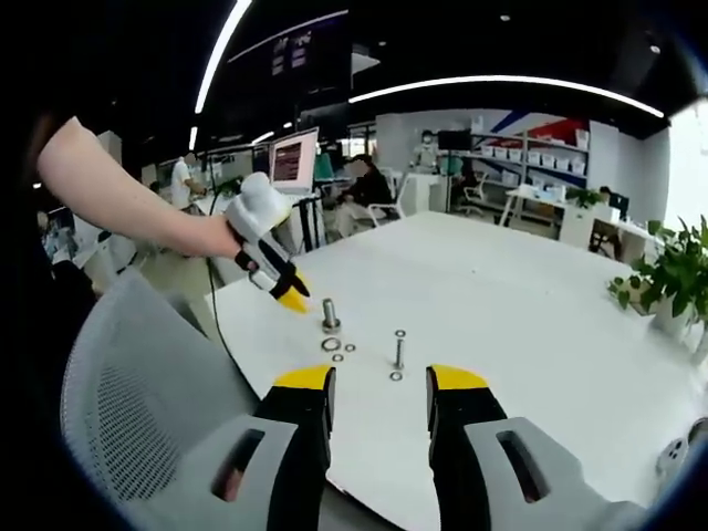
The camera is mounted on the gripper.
Using depth, how far is the point at [514, 172] from the point at [298, 155]?
a. 954.4 centimeters
b. 494.7 centimeters
c. 1840.9 centimeters
=> b
From where this photo was taken, how far away is the point at [341, 373]?
a. 33.1 centimeters
b. 71.2 centimeters
=> a
how far away is the point at [514, 172] from the camera in this shot
a. 409.1 centimeters
b. 697.8 centimeters
=> a
